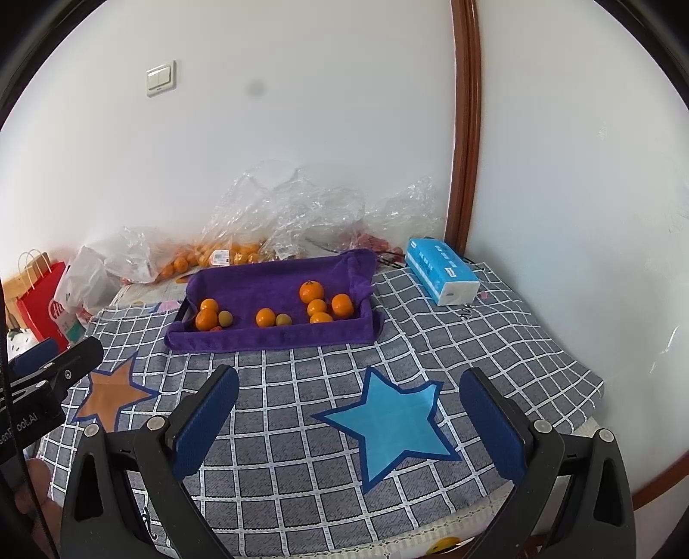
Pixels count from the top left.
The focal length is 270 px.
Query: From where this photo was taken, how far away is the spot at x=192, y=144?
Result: 492 millimeters
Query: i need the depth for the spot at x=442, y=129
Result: 591 millimeters
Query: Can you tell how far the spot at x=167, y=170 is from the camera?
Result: 507 millimeters
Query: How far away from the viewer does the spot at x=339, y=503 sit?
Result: 205 millimeters
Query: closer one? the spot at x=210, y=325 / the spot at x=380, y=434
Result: The spot at x=380, y=434
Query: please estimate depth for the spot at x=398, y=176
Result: 650 millimeters
